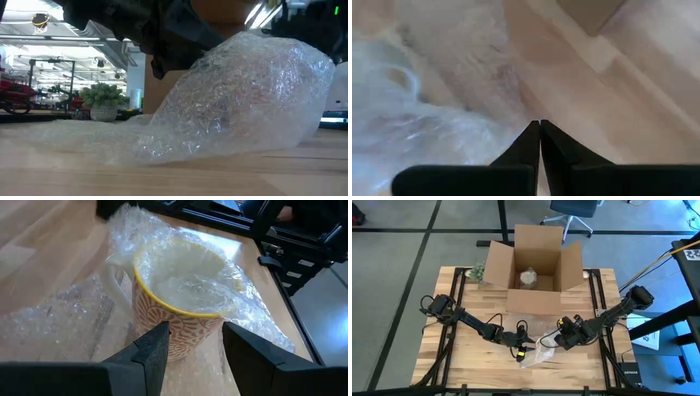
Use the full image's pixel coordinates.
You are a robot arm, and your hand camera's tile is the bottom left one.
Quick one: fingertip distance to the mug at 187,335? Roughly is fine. 3 centimeters, roughly.
